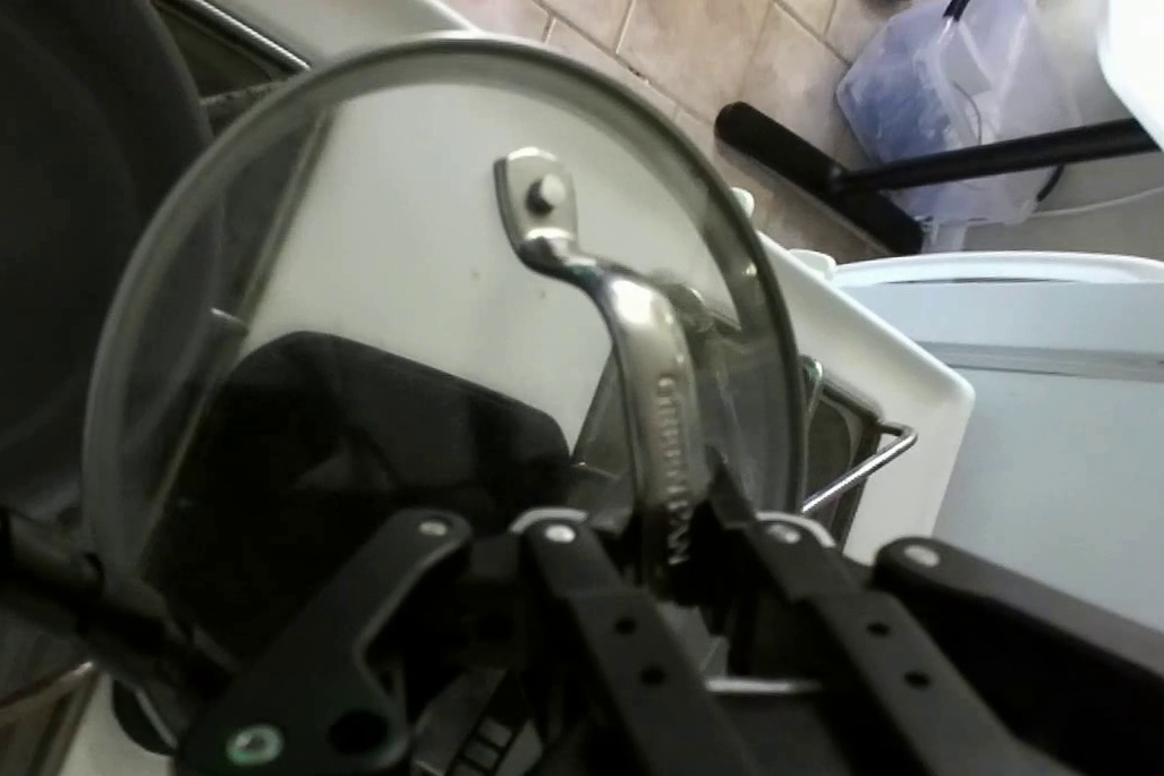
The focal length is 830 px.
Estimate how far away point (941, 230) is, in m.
1.842
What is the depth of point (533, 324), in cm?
39.1
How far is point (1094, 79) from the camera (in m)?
1.797
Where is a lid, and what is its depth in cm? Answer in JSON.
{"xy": [392, 381], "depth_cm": 35.1}
